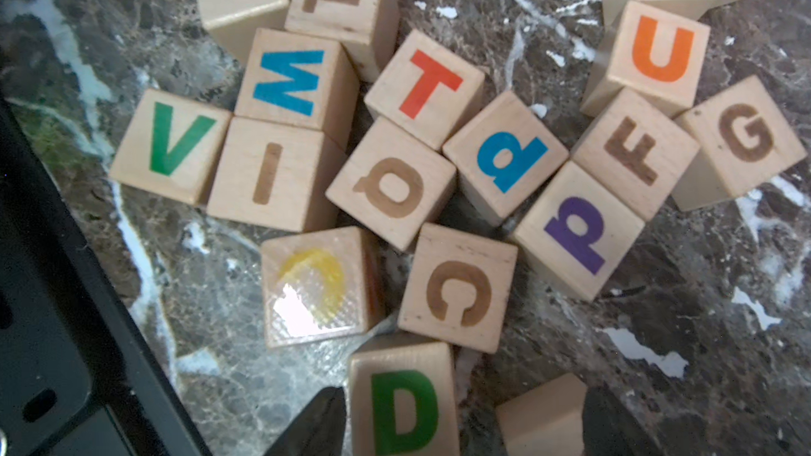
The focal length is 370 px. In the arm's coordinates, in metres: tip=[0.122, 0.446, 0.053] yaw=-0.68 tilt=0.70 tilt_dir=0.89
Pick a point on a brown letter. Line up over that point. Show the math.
Brown letter: pixel (547, 444)
Where the gripper would land: (463, 388)
Offset right in the picture ~ 0.023 m
Offset up in the picture ~ -0.012 m
Picture right, in the arm's axes = (cos(yaw), sin(yaw)) = (cos(-0.68), sin(-0.68)) = (0.778, -0.629)
Picture up, in the arm's axes = (-sin(yaw), cos(yaw)) = (0.629, 0.778)
Move = offset right * picture right + offset up * picture up = 0.023 * (0.778, -0.629) + (-0.012) * (0.629, 0.778) = (0.010, -0.024) m
Target = tip + move = (0.122, 0.446) + (0.010, -0.024) = (0.132, 0.422) m
Distance to move = sqrt(0.010**2 + (-0.024)**2) = 0.026 m
Lined up to begin with (within 0.02 m)? 0.026 >= 0.02, so no
